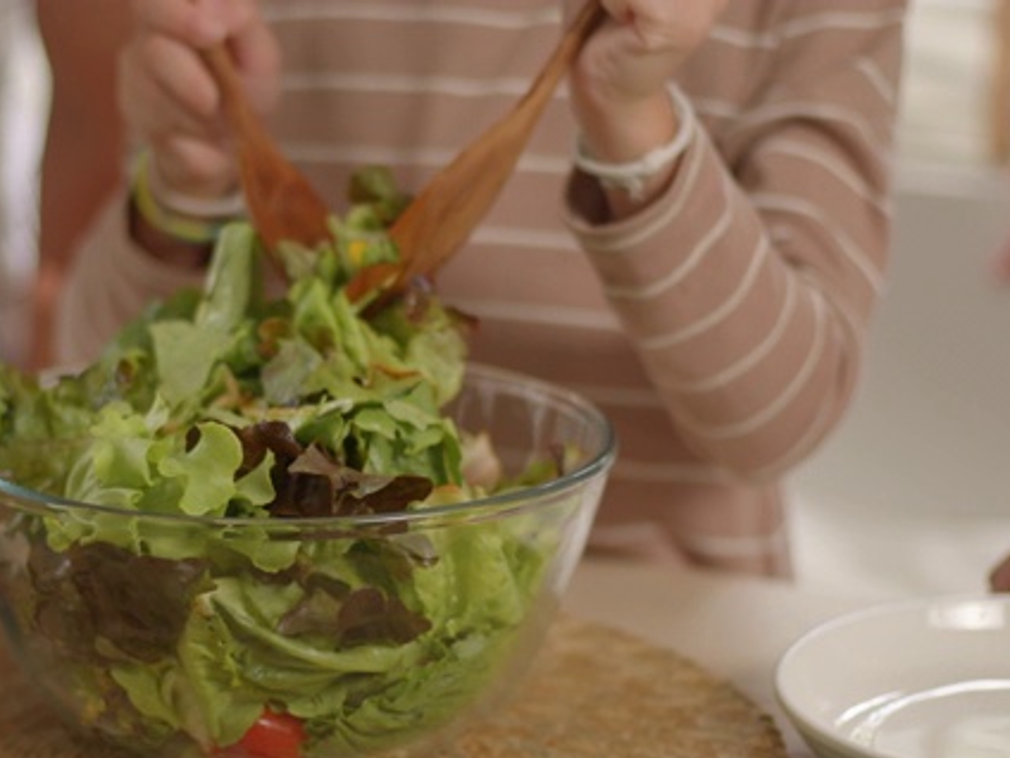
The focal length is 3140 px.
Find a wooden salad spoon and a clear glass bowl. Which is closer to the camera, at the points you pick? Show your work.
Wooden salad spoon: at (267, 168), depth ≈ 140.0 cm
Clear glass bowl: at (287, 632), depth ≈ 118.9 cm
Compare the depths: 118.9 < 140.0
Closer to the camera: clear glass bowl
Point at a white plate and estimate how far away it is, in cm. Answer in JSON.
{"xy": [973, 704], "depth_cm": 129.6}
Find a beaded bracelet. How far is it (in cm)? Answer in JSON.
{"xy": [646, 163], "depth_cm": 140.9}
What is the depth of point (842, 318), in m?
1.570
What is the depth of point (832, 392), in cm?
155.7
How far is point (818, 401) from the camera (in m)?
1.546
